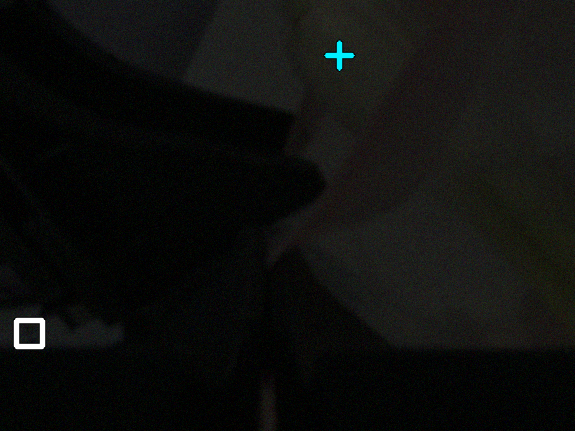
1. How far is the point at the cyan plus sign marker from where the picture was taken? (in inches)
Approximately 7.6 inches.
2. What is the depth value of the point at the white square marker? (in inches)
Approximately 17.5 inches.
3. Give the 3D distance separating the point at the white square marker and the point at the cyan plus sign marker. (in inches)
Approximately 13.8 inches.
